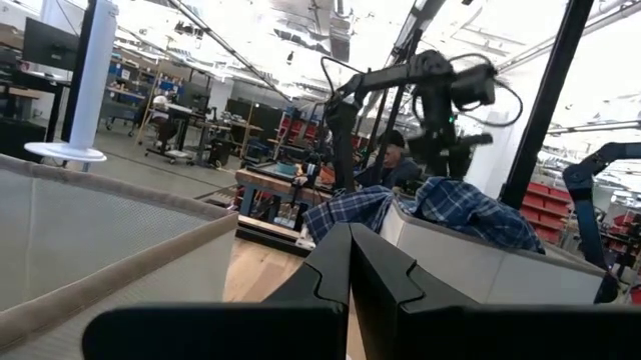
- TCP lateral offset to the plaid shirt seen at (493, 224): Right 0.22m.
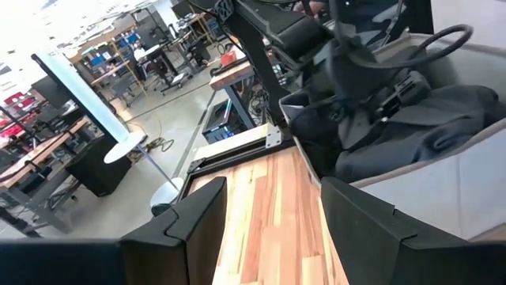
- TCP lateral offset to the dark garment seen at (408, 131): Right 0.18m.
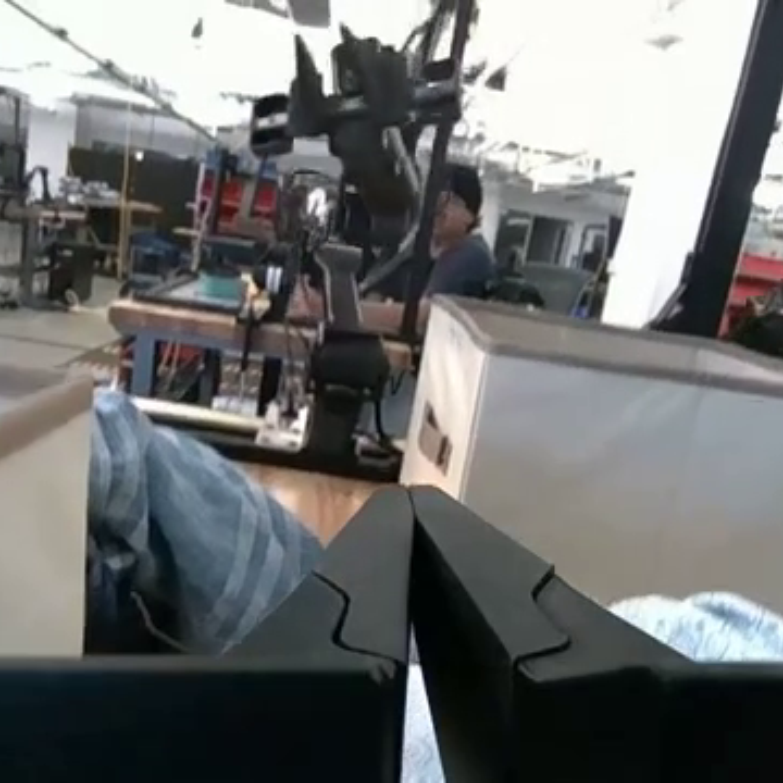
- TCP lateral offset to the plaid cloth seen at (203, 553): Left 0.09m.
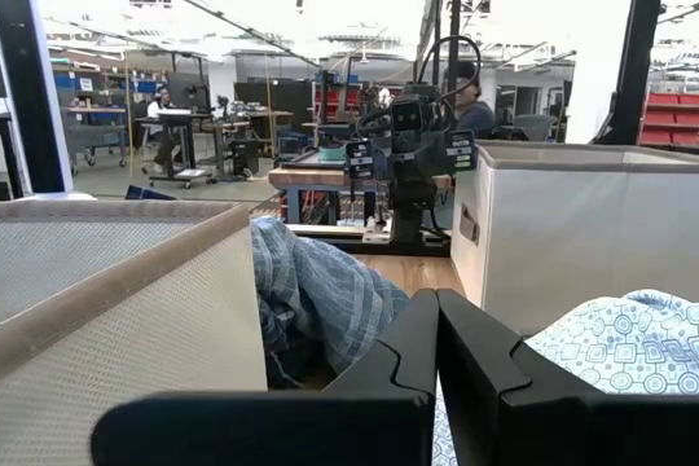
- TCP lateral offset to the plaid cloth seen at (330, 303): Left 0.07m.
